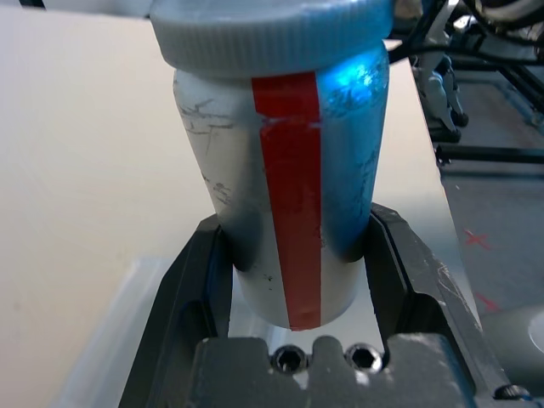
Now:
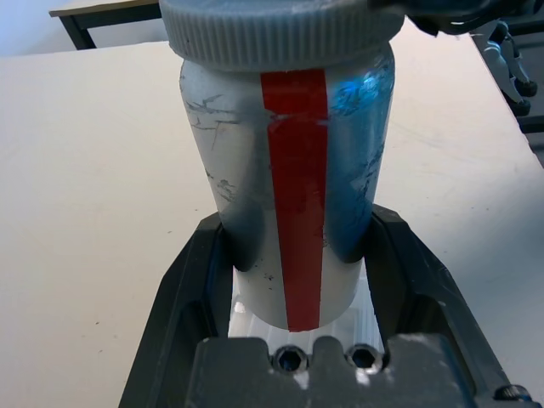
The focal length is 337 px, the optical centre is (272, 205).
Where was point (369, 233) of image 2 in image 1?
on the gripper
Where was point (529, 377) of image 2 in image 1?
hidden
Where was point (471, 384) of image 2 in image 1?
on the gripper
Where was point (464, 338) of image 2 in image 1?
on the gripper
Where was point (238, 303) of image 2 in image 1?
hidden
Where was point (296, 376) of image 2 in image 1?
on the gripper
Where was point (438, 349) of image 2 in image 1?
on the gripper
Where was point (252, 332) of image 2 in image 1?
hidden
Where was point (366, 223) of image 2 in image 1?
on the gripper
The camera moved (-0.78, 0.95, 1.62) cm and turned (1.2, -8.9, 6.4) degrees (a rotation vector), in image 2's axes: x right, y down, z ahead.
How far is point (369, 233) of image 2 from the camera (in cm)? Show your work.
Same point in image 1: it moves with the camera, so can't triangulate
Estimated depth: about 11.1 cm
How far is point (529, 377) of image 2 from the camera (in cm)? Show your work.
Same point in image 1: hidden, so can't triangulate
Estimated depth: about 16.9 cm
